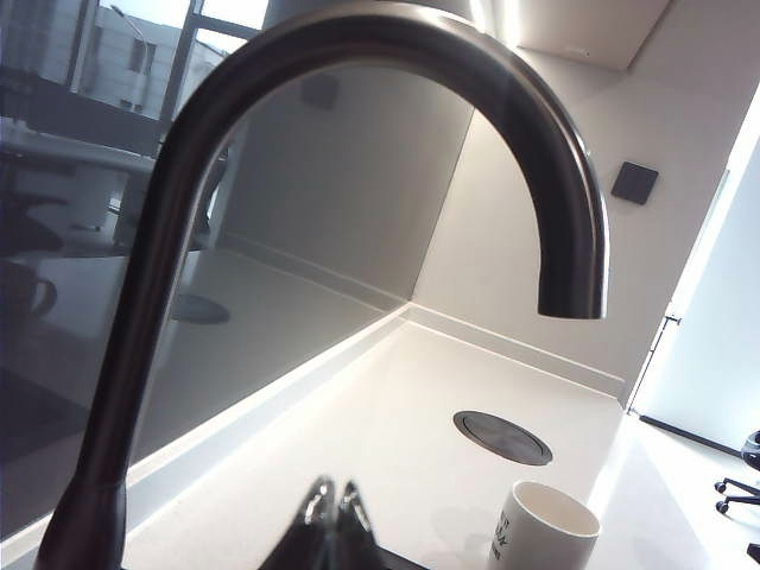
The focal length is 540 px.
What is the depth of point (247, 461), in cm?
59.2
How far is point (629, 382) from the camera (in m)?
1.316
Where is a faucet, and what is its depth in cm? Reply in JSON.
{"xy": [420, 40], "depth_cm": 20.1}
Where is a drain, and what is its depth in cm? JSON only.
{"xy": [492, 432], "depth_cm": 87.9}
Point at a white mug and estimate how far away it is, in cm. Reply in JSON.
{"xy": [548, 531], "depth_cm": 47.7}
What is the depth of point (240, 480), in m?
0.553
